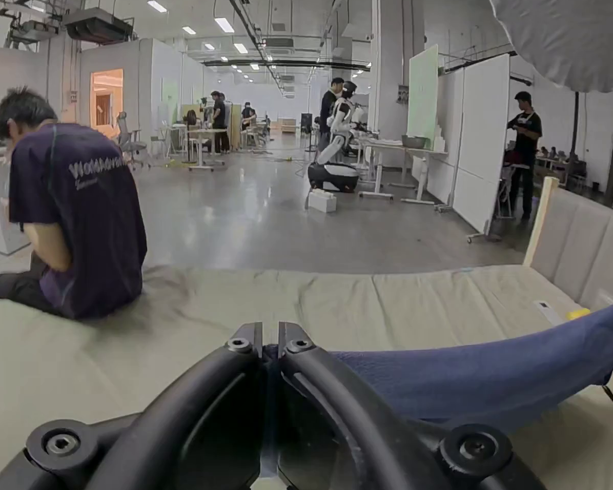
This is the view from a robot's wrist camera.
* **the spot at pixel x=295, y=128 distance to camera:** 624 cm
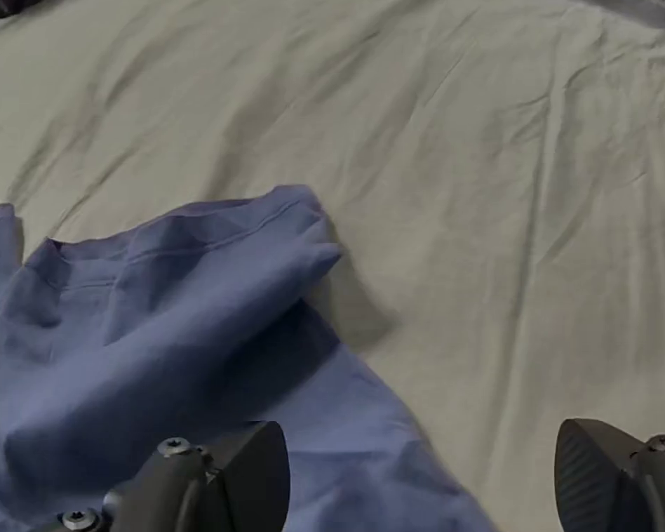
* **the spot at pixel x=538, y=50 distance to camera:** 32 cm
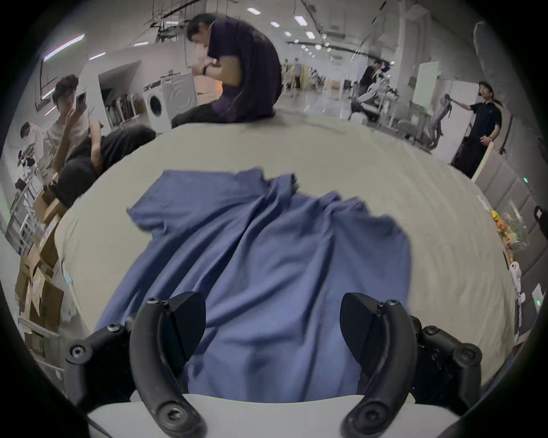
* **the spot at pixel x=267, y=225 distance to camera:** 23 cm
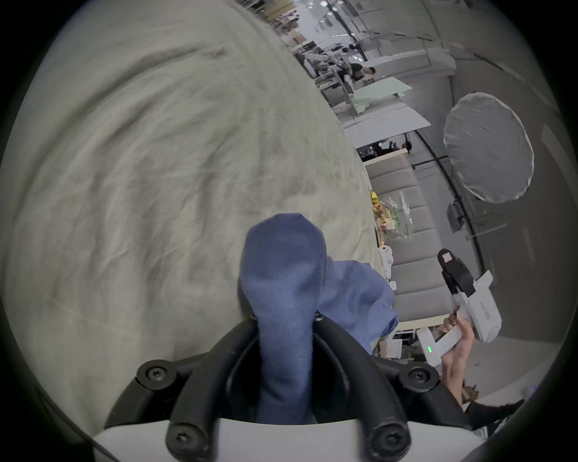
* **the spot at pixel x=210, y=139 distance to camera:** 10 cm
